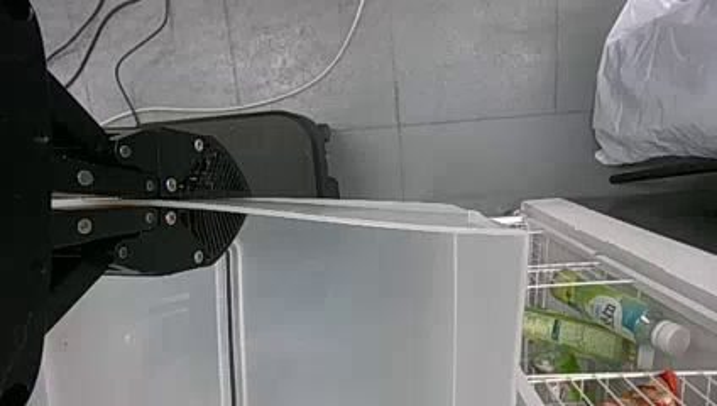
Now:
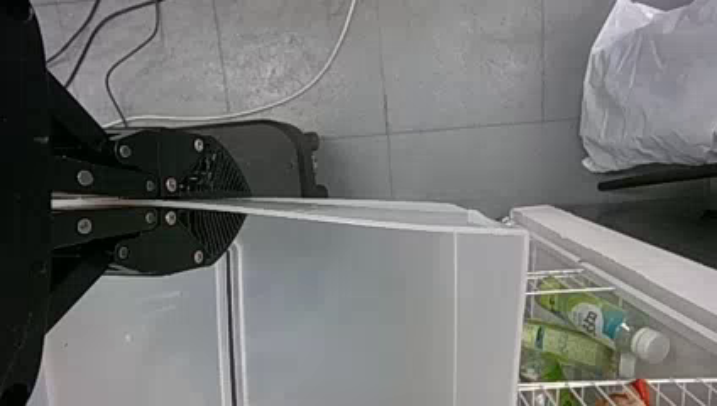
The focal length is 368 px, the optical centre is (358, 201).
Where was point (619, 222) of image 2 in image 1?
[631, 216]
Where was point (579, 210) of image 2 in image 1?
[592, 203]
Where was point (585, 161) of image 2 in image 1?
[598, 154]
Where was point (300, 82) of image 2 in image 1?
[310, 73]
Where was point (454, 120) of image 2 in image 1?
[465, 113]
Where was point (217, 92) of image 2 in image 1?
[226, 83]
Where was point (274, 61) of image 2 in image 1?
[285, 52]
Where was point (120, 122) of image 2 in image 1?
[130, 114]
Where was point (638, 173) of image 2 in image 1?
[651, 166]
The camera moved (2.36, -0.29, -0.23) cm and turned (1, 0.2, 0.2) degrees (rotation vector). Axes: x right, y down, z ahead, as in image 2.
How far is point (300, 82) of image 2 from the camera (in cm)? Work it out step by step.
In image 1: (310, 73)
Lens distortion: small
With the camera's turn undone = (310, 73) rotated by (-1, -0.2, -0.2) degrees = (309, 80)
Disparity in x = 309 - 300 = 9 px, too small to triangulate
Estimated depth: about 93.5 cm
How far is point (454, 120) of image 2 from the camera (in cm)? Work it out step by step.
In image 1: (465, 113)
Lens distortion: small
With the camera's turn undone = (465, 113) rotated by (-1, -0.2, -0.2) degrees = (463, 119)
Disparity in x = 463 - 454 = 9 px, too small to triangulate
Estimated depth: about 94.0 cm
